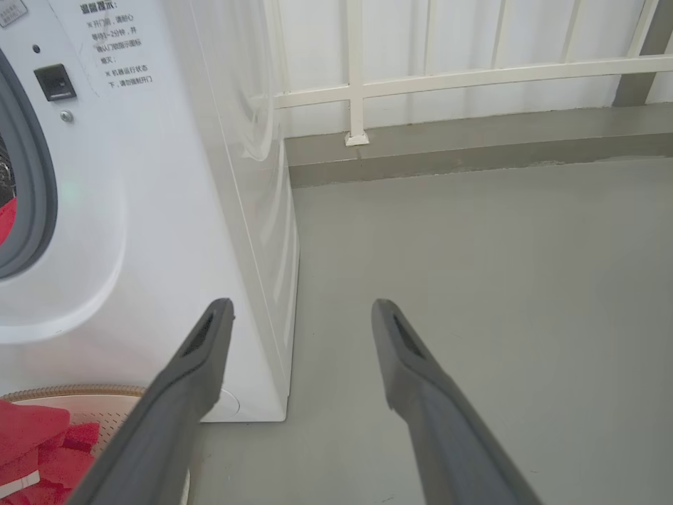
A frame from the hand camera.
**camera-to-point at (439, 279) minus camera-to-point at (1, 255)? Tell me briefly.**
452 mm behind.

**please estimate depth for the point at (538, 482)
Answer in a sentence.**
It's about 433 mm away.

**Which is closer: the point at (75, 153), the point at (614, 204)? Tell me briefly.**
Looks like the point at (75, 153).

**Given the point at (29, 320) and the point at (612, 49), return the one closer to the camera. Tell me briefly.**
The point at (29, 320).

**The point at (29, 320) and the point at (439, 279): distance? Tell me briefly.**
Roughly 700 mm.

